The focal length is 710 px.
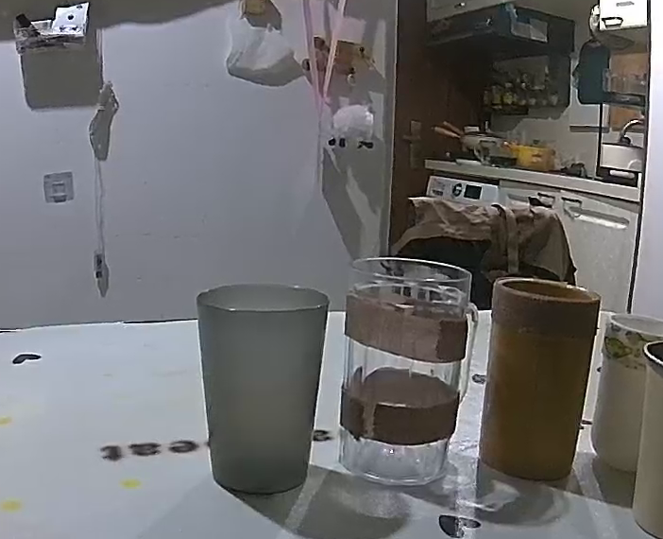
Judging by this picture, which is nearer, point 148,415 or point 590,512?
point 590,512

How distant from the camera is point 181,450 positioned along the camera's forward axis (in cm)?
44.9

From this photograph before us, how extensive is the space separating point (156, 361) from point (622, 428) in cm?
41.2

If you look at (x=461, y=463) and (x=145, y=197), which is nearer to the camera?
(x=461, y=463)

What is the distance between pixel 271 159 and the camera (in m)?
1.392

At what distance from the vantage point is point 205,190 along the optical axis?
1.364 meters

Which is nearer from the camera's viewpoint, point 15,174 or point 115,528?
point 115,528

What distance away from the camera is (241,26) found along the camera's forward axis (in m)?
1.326

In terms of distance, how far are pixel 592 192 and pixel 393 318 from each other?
2199 mm

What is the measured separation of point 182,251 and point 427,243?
0.509 m

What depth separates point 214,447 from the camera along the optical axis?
1.313ft

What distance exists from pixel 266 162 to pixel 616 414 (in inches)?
41.01

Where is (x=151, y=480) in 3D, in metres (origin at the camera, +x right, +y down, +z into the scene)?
(-0.109, 0.126, 0.404)

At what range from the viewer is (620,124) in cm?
238.4

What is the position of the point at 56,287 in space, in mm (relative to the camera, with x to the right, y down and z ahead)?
(-530, 21, 1300)

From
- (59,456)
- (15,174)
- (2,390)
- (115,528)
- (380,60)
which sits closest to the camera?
(115,528)

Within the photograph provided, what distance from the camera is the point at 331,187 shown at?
144.0cm

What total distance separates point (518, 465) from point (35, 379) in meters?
0.407

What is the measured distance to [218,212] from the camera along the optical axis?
1.377 metres

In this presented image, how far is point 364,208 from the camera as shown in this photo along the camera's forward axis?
1.468 metres

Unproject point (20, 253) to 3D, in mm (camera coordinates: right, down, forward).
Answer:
(-590, -50, 1267)

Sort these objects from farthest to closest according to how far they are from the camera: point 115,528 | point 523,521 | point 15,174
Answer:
point 15,174, point 523,521, point 115,528

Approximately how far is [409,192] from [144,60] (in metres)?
2.512
